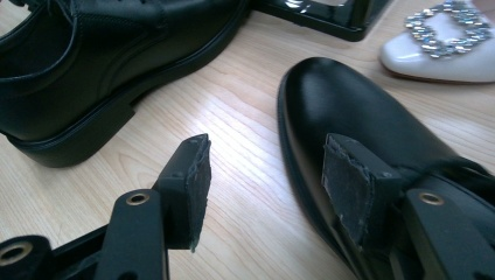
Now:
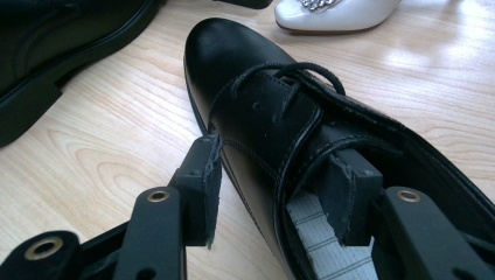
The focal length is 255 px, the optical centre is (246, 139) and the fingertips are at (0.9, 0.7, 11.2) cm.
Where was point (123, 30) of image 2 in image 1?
[202, 52]
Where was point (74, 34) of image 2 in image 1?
[157, 55]
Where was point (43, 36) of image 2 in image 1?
[130, 58]
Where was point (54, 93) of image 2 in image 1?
[128, 114]
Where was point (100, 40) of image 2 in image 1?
[179, 61]
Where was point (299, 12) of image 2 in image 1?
[416, 57]
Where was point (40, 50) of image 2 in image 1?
[124, 72]
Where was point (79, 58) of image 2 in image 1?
[157, 79]
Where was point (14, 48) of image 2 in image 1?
[103, 70]
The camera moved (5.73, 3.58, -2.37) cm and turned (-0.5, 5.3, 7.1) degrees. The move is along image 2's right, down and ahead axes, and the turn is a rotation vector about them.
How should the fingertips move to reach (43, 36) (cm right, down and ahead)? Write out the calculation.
Same point in image 1: (130, 58)
Lens distortion: small
Without the rotation = (130, 58) rotated by (0.5, -5.3, -7.1) degrees = (90, 69)
Parallax in x = 90 − 43 = 47 px
Pixels from centre = 90 − 246 = -156 px
Depth = (focal length × move right − pixels from centre × move ahead) / parallax = (255 × 5.73 − (-156) × (-2.37)) / 47 = (1461.15 − 369.72) / 47 = 1091.43 / 47 = 23.2 cm
Right of the camera ≈ -18.7 cm
Down from the camera ≈ -9.5 cm
Offset = (right, down, depth) − fingertips = (-18.7, -9.5, 23.2) − (0.9, 0.7, 11.2) = (-19.6, -10.2, 12.0) cm
Would closing now pinch that exact spot? no
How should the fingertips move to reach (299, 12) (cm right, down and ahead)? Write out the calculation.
Same point in image 1: (416, 57)
Lens distortion: small
Without the rotation = (416, 57) rotated by (0.5, -5.3, -7.1) degrees = (374, 41)
Parallax in x = 374 − 299 = 75 px
Pixels from centre = 374 − 246 = 128 px
Depth = (focal length × move right − pixels from centre × move ahead) / parallax = (255 × 5.73 − 128 × (-2.37)) / 75 = (1461.15 − (-303.36)) / 75 = 1764.51 / 75 = 23.5 cm
Right of the camera ≈ 4.9 cm
Down from the camera ≈ -11.9 cm
Offset = (right, down, depth) − fingertips = (4.9, -11.9, 23.5) − (0.9, 0.7, 11.2) = (4.0, -12.6, 12.3) cm
Would closing now pinch that exact spot? no
